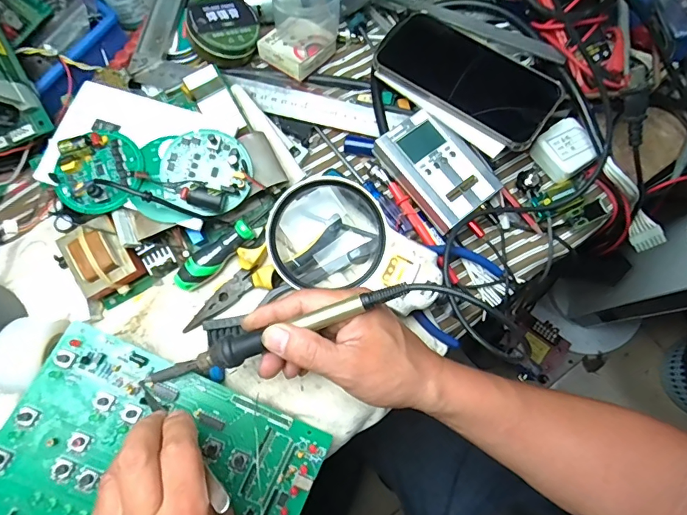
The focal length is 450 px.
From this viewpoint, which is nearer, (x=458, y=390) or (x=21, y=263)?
(x=458, y=390)

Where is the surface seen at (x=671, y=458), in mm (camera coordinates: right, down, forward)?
(235, 144, 305)

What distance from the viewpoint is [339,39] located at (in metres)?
0.463

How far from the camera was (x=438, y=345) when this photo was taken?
15.11 inches

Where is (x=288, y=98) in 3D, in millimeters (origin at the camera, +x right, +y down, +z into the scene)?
(-52, -154, 440)

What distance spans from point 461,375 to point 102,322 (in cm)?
30.8

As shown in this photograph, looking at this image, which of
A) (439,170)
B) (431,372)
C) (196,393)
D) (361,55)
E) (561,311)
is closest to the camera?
(431,372)

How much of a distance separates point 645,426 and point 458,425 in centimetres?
13.9

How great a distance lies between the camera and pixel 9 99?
0.376 m

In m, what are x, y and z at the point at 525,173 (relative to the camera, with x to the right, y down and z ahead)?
(0.172, -0.079, 0.409)

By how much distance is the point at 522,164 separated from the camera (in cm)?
43.4

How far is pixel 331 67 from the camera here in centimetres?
46.3

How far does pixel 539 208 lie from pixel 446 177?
95mm

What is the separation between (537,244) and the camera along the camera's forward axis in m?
0.413

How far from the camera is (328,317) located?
0.306 m

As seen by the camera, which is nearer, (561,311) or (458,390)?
(458,390)

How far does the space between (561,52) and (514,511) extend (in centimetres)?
44.1

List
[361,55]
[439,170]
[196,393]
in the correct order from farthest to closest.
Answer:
[361,55] > [439,170] > [196,393]

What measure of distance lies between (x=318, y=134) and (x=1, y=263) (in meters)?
0.307

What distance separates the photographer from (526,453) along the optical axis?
1.058 feet

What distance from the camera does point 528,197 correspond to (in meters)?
0.410

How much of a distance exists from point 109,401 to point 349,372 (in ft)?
0.603

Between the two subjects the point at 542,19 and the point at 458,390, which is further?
the point at 542,19
